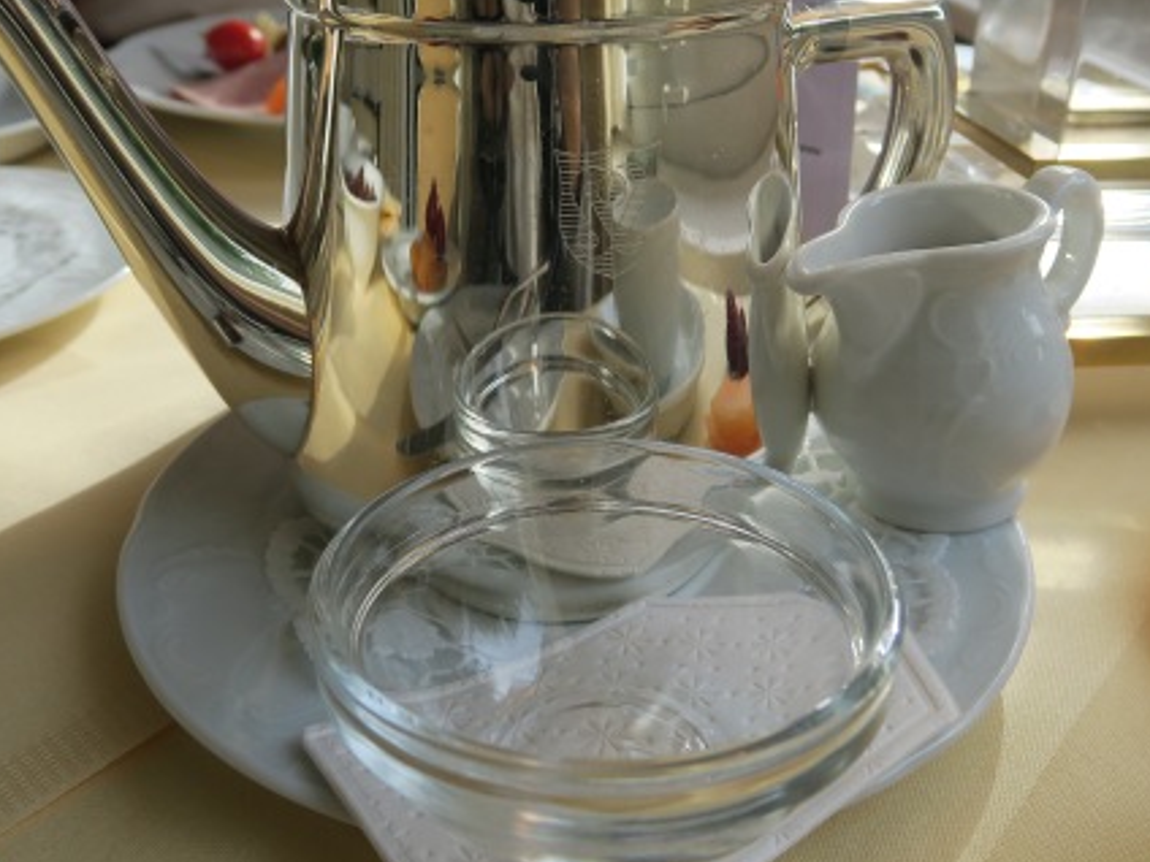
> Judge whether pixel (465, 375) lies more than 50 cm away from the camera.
No.
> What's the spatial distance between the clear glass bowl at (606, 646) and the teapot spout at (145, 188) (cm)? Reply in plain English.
Going straight from the clear glass bowl at (606, 646) to the teapot spout at (145, 188) covers 12.9 cm.
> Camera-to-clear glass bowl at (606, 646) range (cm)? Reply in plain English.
From the lens, the clear glass bowl at (606, 646) is about 32.0 cm away.
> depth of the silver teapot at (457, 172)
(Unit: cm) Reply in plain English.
The silver teapot at (457, 172) is at a depth of 32.0 cm.
